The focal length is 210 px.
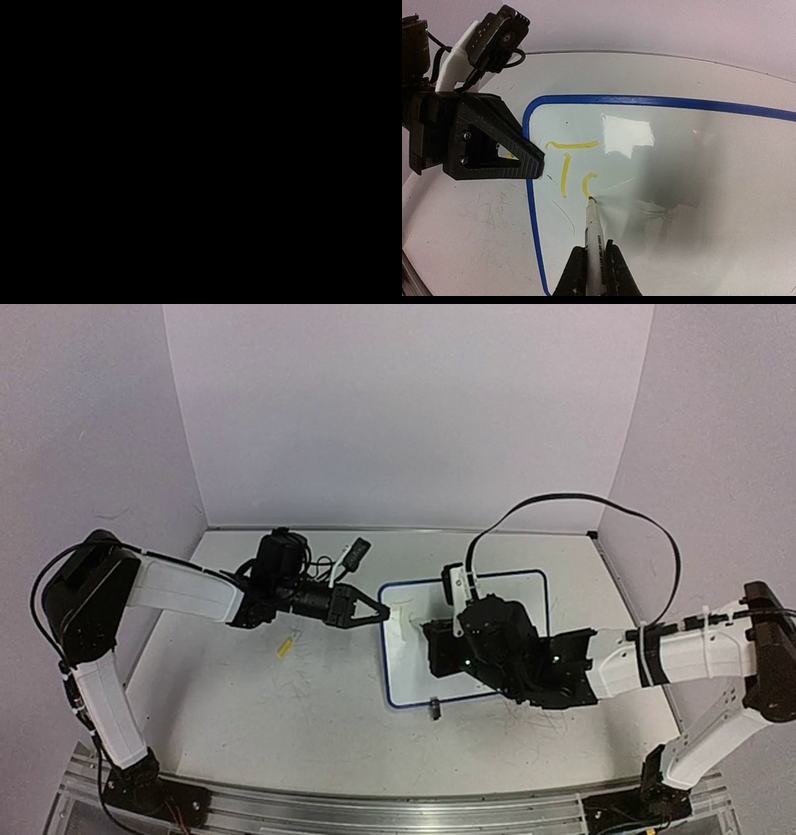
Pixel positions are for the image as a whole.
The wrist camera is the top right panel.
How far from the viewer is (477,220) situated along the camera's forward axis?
31.6 centimetres

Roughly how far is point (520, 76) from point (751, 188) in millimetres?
637

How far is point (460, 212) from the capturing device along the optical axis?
334mm

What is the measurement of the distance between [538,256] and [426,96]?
0.164 meters

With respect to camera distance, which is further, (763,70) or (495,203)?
(763,70)

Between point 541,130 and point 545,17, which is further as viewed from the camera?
point 545,17

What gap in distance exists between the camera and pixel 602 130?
12.9 cm

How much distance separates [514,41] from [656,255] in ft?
0.657

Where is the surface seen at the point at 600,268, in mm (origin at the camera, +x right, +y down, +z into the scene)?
(2, 49, 78)

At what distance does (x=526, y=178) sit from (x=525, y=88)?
1.491 feet

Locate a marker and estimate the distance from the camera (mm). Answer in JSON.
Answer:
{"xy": [592, 231], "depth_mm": 106}

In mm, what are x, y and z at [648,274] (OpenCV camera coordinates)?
(42, 100, 145)

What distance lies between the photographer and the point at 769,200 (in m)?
0.103

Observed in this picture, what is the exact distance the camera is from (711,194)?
0.379 feet

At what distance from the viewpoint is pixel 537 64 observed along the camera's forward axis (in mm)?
626

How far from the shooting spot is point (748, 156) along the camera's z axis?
0.335ft

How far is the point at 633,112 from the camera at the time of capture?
12.0cm

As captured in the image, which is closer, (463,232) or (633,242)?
(633,242)
